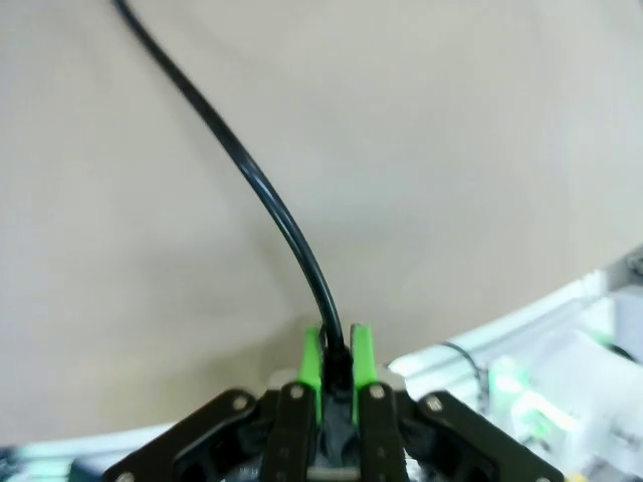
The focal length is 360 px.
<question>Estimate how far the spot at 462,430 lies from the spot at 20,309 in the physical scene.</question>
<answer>Measured point to point, the spot at 20,309 and the spot at 462,430 are 21.5 cm apart.</answer>
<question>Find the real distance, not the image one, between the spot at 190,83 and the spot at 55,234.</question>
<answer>The estimated distance from the spot at 55,234 to the spot at 190,83 is 10.4 cm.</answer>
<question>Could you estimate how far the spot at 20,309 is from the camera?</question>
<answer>From where the picture was taken, the spot at 20,309 is about 15.0 cm away.</answer>
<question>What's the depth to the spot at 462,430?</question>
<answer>In this image, the depth of the spot at 462,430 is roughly 8.5 cm.</answer>
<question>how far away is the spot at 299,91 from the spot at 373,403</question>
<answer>The spot at 373,403 and the spot at 299,91 are 14.9 cm apart.</answer>
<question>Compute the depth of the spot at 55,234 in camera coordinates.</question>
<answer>The camera sees the spot at 55,234 at a depth of 15.3 cm.</answer>
